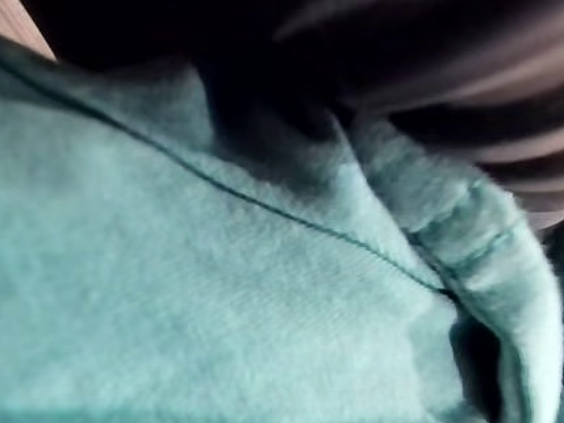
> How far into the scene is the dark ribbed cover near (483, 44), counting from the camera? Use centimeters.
5.0cm.
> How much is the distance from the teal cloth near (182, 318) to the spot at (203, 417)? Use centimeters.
1.4cm.
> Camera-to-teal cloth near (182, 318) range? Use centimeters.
5.6cm.
